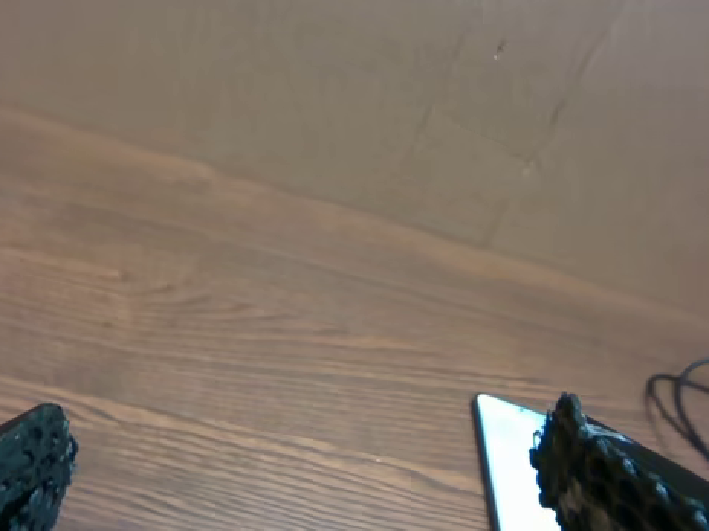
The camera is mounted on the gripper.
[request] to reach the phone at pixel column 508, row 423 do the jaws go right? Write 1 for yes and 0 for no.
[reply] 1
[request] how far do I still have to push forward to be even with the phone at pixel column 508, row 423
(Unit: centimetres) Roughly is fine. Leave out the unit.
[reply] 20
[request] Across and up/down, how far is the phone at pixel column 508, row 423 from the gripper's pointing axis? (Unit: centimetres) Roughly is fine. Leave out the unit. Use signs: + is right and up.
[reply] (14, -20)
